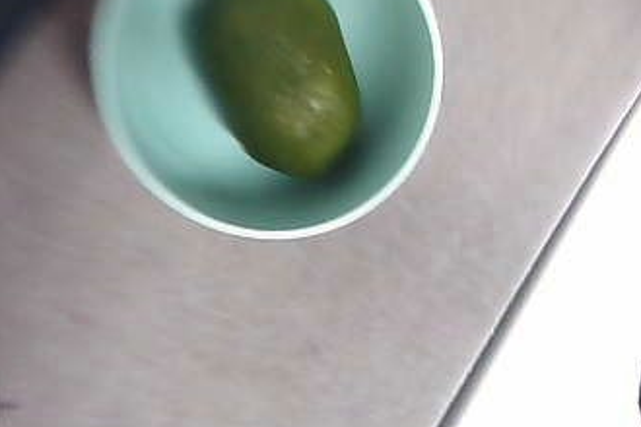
required lateral move for the teal bowl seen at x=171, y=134 ... left
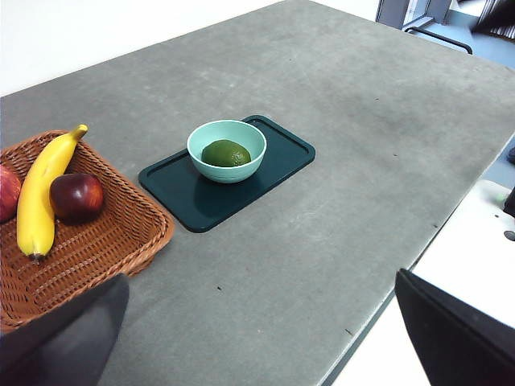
required lateral move for the banana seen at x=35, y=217 ... left
